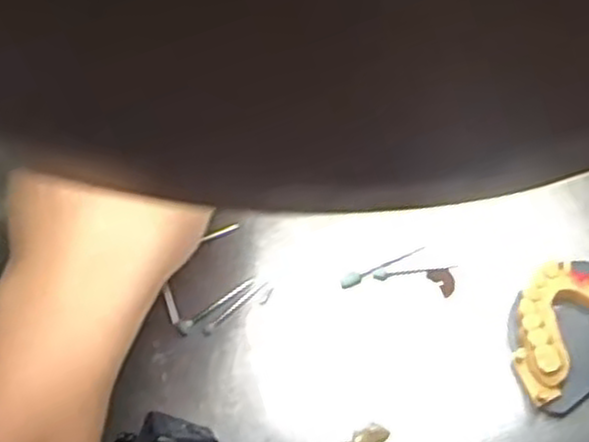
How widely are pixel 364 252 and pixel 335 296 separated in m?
0.026

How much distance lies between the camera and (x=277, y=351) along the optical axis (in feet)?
1.213

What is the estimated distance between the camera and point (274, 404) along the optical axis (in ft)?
1.192

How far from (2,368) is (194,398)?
11.8 cm

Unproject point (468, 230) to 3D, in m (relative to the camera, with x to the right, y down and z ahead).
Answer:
(0.089, 0.005, 0.374)

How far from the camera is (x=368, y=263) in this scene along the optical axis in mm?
377

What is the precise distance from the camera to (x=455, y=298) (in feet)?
1.194

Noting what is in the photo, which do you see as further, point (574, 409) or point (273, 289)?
point (273, 289)

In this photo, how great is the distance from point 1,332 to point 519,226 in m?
0.235

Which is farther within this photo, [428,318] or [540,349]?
[428,318]

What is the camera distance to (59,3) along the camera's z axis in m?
0.106

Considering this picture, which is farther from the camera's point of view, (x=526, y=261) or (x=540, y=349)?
(x=526, y=261)

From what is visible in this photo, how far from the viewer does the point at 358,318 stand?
37.1 centimetres

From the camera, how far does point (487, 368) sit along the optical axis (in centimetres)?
35.2

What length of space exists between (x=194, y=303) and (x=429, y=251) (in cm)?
11.9

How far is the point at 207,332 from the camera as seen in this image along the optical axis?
0.379 meters

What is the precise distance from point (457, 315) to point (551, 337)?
2.05 inches

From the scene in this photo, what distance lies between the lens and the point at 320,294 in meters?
0.375

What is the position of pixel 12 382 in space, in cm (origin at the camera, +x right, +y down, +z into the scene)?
(-9.0, 5.4, 26.5)

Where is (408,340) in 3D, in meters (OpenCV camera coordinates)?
(0.057, 0.059, 0.364)

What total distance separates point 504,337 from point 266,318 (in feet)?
0.383
